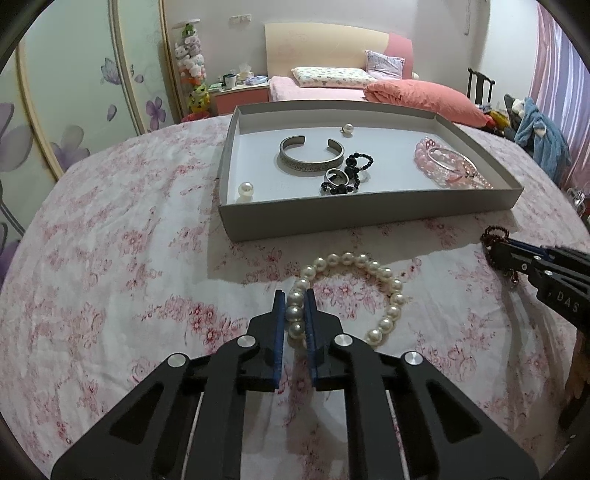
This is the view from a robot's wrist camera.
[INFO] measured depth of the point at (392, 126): 0.286 metres
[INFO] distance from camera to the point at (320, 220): 0.149 metres
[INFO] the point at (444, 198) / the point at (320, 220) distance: 0.102 metres
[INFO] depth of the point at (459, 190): 0.143 metres
